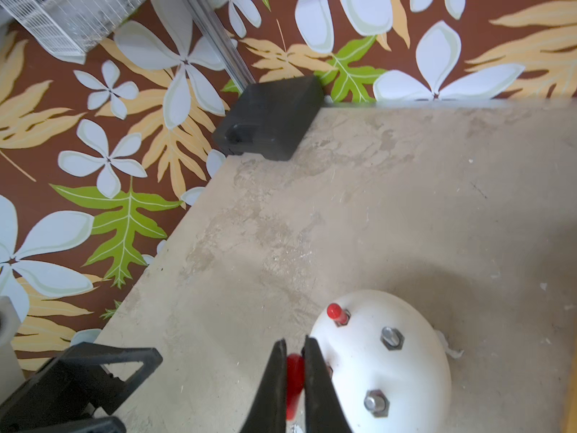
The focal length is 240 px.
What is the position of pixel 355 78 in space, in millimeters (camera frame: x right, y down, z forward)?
(139, -265, 497)

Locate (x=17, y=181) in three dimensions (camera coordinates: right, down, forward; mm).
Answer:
(-466, -56, 426)

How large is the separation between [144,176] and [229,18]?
38.8cm

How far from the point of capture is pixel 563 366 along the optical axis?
0.202 m

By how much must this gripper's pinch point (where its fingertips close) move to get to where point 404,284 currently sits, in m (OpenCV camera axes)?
(0.138, 0.027, 0.197)

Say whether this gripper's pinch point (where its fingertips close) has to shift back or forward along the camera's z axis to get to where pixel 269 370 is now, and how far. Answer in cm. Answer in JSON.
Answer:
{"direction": "back", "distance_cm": 1.9}

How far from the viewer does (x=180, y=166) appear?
625mm

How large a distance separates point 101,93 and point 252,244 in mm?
405

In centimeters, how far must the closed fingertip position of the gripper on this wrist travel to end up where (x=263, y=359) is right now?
27.2

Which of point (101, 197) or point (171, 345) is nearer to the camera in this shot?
point (171, 345)

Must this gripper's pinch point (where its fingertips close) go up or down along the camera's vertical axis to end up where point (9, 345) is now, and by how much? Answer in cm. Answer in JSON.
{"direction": "down", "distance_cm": 3.9}

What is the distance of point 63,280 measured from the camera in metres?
0.506

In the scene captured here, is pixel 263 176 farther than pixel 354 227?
Yes

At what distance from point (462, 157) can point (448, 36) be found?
6.71 inches

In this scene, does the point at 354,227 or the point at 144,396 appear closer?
the point at 354,227

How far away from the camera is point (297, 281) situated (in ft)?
1.192

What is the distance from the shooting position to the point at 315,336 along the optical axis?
20.9 cm

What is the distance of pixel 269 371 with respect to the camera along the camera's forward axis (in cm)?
7.6

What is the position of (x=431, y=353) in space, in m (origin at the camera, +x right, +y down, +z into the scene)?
(0.104, 0.093, 0.175)

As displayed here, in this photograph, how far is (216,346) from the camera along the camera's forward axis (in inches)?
14.82

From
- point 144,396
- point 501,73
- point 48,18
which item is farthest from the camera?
point 144,396

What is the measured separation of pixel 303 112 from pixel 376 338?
0.443m

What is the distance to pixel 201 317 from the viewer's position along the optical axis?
41.9 centimetres

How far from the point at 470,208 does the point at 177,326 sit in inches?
19.05

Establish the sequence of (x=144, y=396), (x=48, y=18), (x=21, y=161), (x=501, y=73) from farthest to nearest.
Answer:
1. (x=21, y=161)
2. (x=144, y=396)
3. (x=501, y=73)
4. (x=48, y=18)

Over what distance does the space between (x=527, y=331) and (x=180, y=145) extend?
681mm

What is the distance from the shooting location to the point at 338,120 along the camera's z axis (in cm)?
50.4
